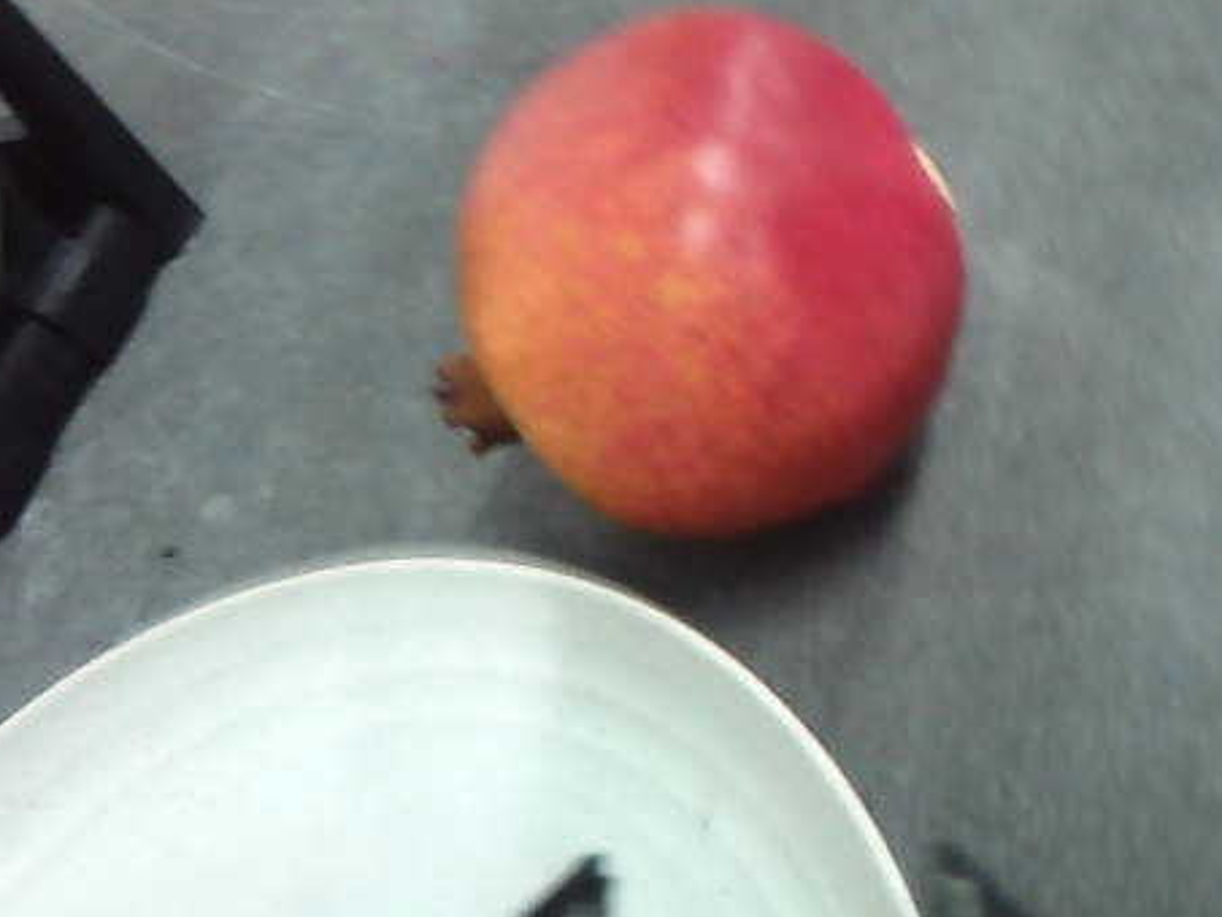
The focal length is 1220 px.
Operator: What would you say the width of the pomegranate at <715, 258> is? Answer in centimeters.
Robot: around 8 centimeters
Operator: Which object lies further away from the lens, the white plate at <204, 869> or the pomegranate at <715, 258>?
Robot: the white plate
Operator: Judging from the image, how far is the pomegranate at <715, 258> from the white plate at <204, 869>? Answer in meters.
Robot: around 0.15 meters
